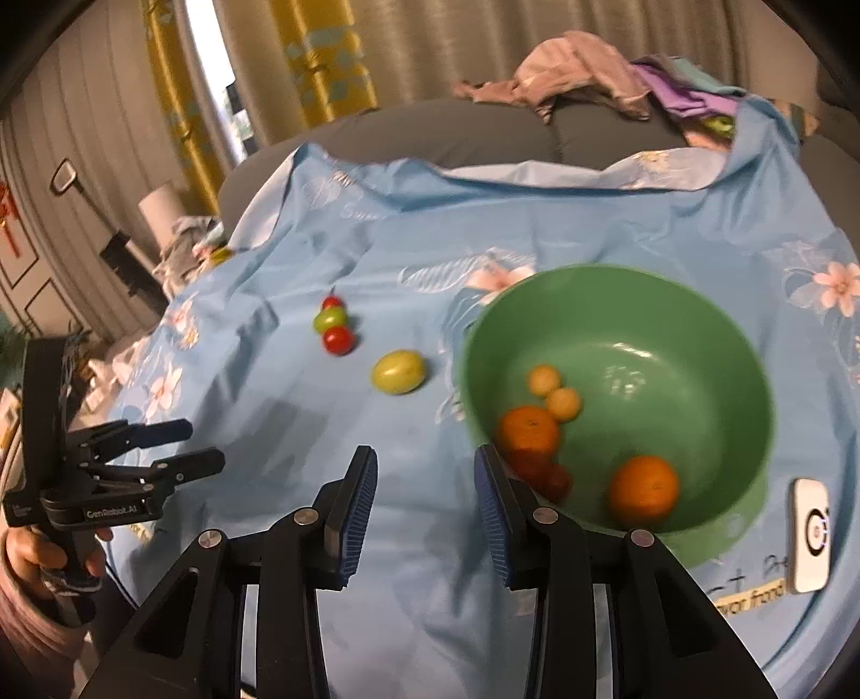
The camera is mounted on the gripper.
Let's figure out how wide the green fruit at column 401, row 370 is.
1.8 inches.
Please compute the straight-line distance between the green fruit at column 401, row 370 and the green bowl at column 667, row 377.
8.7 inches.
